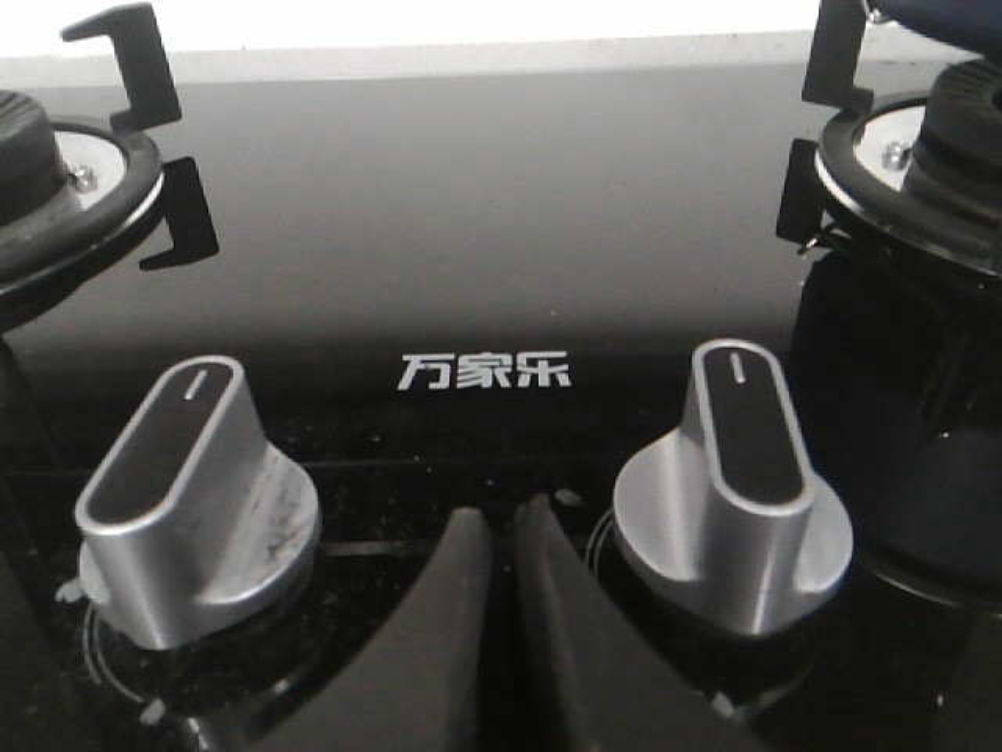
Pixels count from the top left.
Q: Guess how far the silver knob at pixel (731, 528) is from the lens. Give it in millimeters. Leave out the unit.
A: 123
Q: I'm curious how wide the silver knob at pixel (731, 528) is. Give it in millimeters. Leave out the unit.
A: 38
